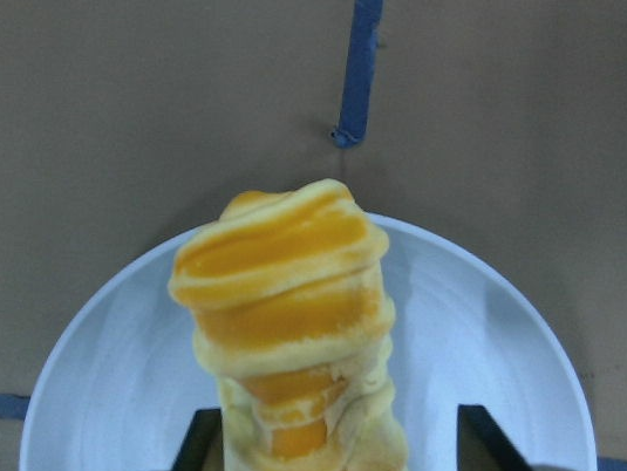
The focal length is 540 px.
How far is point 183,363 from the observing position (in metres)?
0.204

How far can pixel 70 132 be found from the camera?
0.196m

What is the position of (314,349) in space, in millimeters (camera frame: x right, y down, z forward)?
(0, 31, 147)

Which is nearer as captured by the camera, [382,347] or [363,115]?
[382,347]

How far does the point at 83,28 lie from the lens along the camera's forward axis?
0.192 metres

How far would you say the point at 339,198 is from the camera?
6.00 inches

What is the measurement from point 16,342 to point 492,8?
21.6cm

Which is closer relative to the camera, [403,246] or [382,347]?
[382,347]

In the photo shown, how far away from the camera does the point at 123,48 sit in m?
0.193

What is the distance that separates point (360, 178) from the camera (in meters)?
0.200

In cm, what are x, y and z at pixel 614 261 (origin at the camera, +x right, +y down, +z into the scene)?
(11.3, 1.0, 20.6)

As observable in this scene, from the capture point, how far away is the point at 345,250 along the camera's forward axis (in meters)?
0.148

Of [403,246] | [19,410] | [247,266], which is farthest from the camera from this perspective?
[19,410]

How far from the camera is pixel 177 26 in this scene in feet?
0.630

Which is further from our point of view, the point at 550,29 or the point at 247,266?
the point at 550,29

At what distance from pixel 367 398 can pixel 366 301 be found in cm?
3.1

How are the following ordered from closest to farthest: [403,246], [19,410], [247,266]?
[247,266] < [403,246] < [19,410]

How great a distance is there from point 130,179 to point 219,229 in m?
0.069

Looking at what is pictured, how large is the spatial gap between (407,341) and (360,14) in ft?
0.395

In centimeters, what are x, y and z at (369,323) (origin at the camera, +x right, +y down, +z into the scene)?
(1.6, 2.5, 15.3)

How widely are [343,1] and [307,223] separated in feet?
0.305

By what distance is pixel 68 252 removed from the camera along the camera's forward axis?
20.2cm

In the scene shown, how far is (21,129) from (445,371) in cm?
18.1
